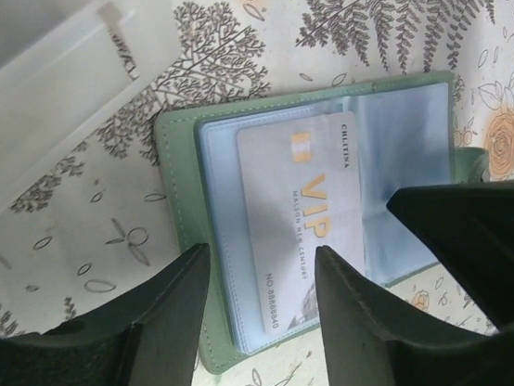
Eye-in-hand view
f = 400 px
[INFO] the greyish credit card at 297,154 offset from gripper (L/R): Right by 14 mm.
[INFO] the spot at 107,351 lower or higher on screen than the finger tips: Lower.
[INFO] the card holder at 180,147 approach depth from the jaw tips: 25 mm.
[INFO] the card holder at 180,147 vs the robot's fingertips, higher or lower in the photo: Higher.
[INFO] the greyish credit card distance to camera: 159 mm.
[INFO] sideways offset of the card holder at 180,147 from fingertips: Left by 29 mm.
